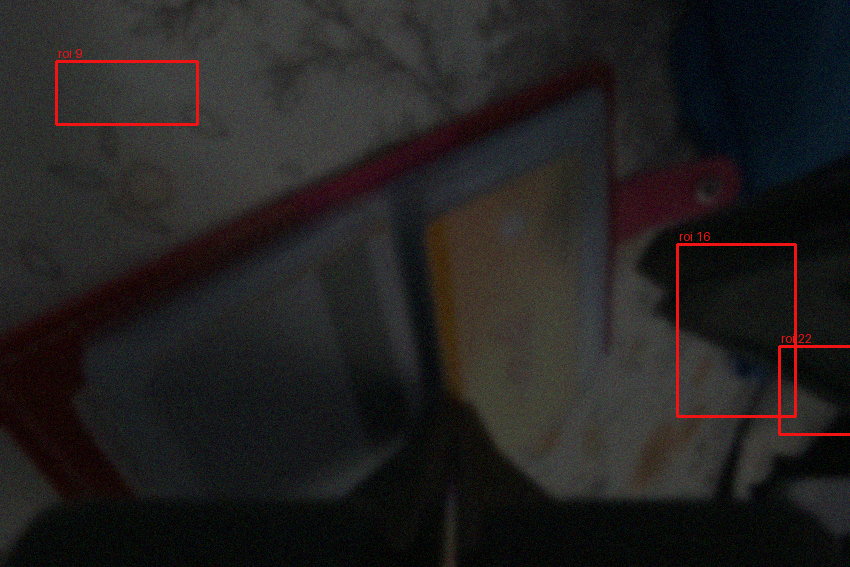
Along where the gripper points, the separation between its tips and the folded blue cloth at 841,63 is 123 millimeters.
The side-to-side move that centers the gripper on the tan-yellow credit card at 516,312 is 16 millimeters to the right.
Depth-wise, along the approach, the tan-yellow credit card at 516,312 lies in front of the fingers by 23 millimeters.
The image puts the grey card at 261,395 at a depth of 109 millimeters.
